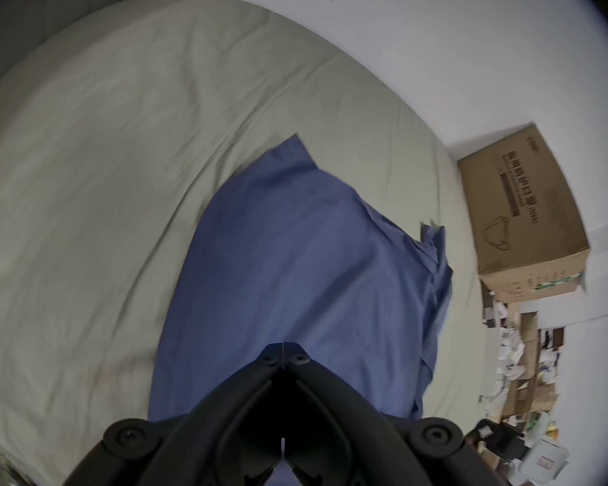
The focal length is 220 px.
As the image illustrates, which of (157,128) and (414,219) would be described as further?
(414,219)

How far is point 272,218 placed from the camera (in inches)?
9.67

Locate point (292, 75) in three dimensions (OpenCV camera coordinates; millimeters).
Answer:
(-14, -328, 360)

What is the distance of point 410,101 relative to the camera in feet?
2.366

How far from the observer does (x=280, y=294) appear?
226mm

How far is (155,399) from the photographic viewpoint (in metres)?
0.135

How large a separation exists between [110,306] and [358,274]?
28.2cm

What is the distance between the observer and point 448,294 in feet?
1.316

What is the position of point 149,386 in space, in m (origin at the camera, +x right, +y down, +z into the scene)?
(-0.133, 0.126, 0.137)

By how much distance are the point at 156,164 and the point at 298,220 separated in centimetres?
17.3

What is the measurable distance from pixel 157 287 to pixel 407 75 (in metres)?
0.967

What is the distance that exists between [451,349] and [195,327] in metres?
0.493

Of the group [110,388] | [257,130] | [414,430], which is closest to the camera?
[414,430]

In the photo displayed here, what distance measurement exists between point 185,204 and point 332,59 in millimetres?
592

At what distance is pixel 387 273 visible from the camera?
0.320m

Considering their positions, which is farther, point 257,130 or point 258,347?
point 257,130

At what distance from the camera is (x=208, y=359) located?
0.562 ft

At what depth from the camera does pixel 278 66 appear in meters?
0.350

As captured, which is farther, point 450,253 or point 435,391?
point 450,253

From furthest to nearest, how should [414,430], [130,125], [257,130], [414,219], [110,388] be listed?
1. [414,219]
2. [257,130]
3. [130,125]
4. [110,388]
5. [414,430]

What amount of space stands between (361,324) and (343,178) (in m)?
0.211

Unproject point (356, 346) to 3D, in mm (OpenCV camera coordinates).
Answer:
(69, 131, 262)

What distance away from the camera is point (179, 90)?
229 mm
